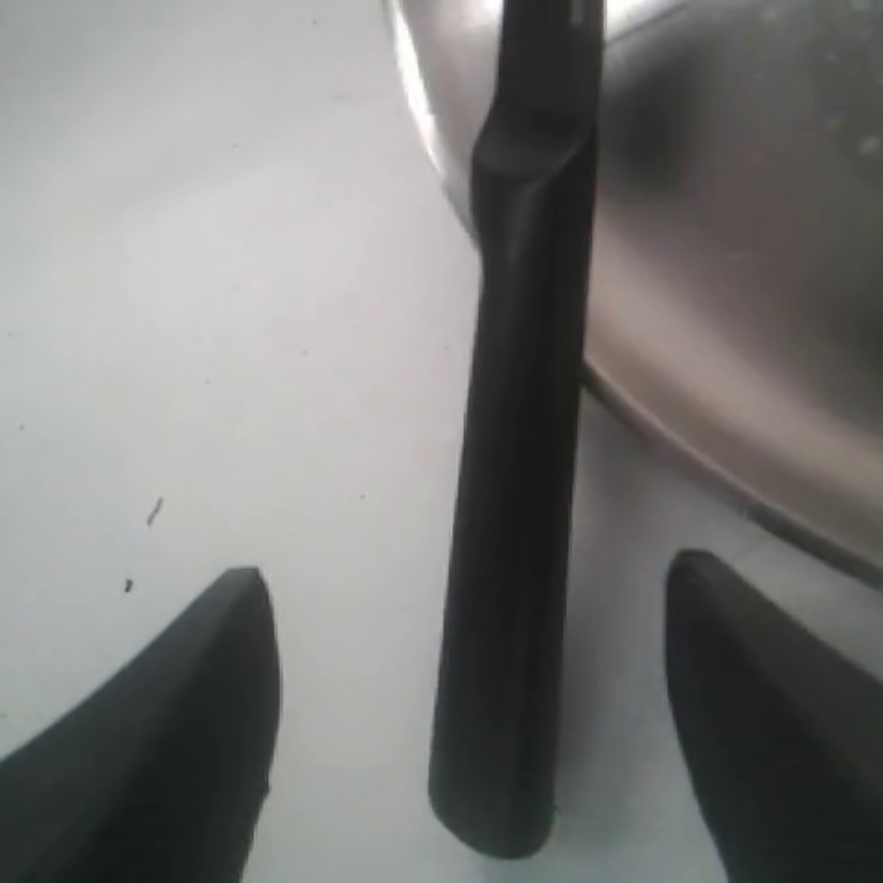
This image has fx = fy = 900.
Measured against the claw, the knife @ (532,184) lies right.
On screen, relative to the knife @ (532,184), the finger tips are lower.
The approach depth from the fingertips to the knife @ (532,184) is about 2.8 cm.
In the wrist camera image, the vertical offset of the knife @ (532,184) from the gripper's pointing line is 5.7 cm up.
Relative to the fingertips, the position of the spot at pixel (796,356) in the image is higher.
